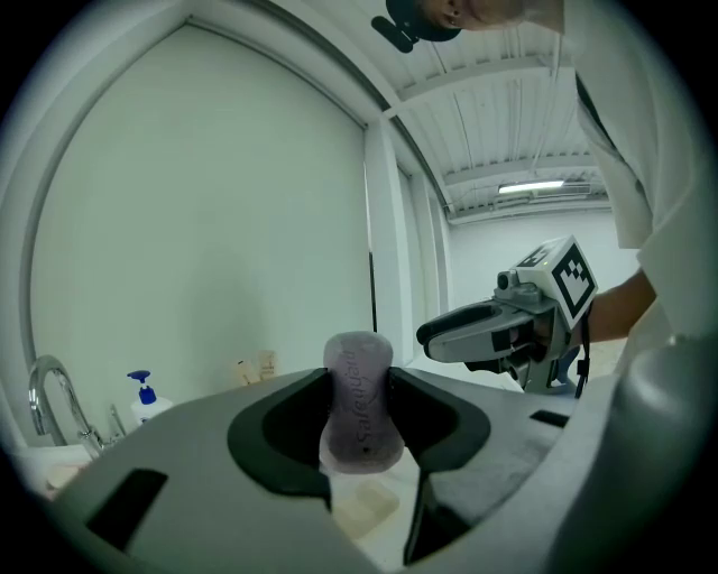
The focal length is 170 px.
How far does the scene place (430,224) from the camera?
1.954m

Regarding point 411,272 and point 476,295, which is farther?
point 476,295

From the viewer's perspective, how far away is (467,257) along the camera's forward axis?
11.741 ft

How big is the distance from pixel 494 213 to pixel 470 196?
0.627 m

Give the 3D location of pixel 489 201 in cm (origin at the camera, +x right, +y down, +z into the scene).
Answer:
(306.0, -200.8, 313.2)

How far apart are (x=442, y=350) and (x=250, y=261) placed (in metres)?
0.636

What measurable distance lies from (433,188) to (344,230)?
244.2 centimetres

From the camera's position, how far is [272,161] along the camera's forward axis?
599mm

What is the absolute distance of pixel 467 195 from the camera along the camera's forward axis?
118.88 inches

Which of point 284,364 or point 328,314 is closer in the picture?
point 284,364

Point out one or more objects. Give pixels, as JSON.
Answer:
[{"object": "soap dish", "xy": [366, 510]}]

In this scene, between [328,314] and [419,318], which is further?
[419,318]

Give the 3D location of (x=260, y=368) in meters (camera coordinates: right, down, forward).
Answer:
(-0.247, 0.207, 0.372)

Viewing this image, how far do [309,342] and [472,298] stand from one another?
3.984m

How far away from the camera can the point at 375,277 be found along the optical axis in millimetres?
1240

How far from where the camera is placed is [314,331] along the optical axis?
30.67 inches

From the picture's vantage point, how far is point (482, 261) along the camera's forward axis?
335.7cm

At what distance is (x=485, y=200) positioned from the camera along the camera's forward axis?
3123 mm
